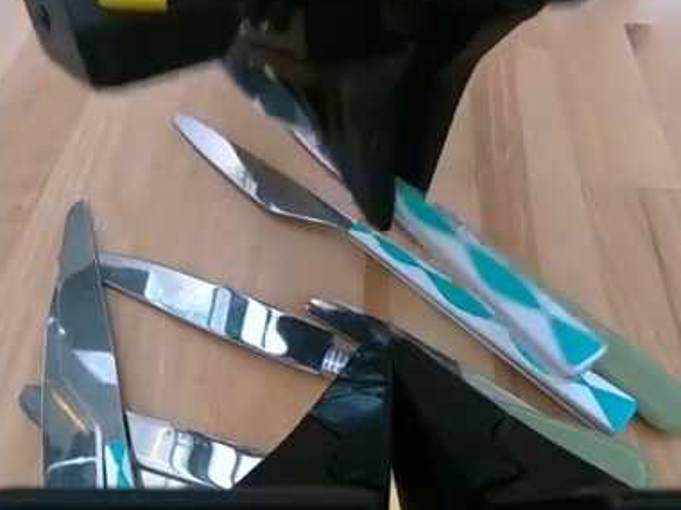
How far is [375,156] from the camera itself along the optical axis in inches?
7.22

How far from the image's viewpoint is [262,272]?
0.229 meters

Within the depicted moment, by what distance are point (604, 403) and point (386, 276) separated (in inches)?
3.51

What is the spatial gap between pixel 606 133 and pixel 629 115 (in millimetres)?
22

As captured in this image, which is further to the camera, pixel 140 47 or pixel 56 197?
pixel 56 197

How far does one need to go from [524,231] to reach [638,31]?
182 mm

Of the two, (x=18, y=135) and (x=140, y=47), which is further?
(x=18, y=135)

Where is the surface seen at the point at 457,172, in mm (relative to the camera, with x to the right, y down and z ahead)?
(53, -37, 267)

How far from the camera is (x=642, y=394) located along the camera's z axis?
19.7 centimetres

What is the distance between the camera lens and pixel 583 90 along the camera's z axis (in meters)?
0.308

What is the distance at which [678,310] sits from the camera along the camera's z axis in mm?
228

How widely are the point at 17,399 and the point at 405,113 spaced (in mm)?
161

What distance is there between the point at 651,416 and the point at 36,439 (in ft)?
0.670

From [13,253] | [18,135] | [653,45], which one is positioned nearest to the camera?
[13,253]

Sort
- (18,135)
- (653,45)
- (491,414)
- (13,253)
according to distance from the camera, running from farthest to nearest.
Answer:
(653,45)
(18,135)
(13,253)
(491,414)

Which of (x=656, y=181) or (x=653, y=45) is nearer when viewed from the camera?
(x=656, y=181)

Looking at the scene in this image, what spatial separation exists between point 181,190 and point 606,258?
0.182m

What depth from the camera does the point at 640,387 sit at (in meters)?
0.198

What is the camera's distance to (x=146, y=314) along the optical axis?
8.46 inches

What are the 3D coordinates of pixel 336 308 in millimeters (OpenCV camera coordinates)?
(-2, 20, 219)

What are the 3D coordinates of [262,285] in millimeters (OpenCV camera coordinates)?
(-30, 12, 225)

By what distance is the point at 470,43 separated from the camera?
16.9 cm

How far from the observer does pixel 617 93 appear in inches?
12.09
